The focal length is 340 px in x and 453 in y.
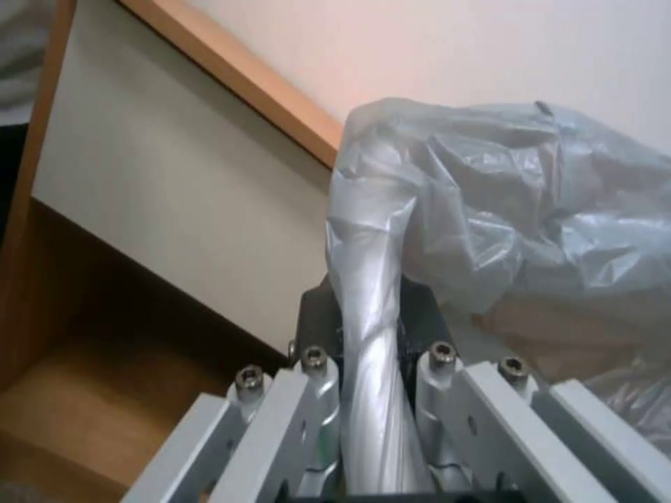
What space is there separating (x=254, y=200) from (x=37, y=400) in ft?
1.114

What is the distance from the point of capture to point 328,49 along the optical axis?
1.799 feet

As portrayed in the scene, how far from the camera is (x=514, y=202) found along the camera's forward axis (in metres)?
0.149

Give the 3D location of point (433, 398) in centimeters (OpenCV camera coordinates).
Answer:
(3.0, 3.1, 10.0)

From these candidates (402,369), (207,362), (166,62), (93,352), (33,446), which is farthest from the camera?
(207,362)

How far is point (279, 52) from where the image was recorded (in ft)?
1.799

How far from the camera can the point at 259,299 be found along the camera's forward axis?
1.082ft

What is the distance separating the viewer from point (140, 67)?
0.265 m

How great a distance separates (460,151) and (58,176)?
1.057ft

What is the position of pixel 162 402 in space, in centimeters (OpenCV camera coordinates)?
(-25.1, 16.1, 49.5)

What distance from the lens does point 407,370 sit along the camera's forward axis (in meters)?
0.114

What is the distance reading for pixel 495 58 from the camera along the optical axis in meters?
0.554

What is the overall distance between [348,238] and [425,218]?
38 mm

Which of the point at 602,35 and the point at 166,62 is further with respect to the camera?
the point at 602,35

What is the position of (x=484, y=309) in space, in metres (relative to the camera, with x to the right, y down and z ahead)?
(0.073, 0.019, 0.163)

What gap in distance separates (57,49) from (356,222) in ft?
0.913

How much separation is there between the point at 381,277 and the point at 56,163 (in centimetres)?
30.6

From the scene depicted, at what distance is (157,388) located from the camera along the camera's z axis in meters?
0.507

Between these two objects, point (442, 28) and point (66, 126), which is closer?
point (66, 126)

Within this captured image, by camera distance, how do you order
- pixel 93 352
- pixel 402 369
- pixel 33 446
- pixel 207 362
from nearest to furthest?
pixel 402 369 → pixel 33 446 → pixel 93 352 → pixel 207 362

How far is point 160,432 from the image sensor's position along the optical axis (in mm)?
466

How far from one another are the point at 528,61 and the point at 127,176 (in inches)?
23.46

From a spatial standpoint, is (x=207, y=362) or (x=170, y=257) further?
(x=207, y=362)
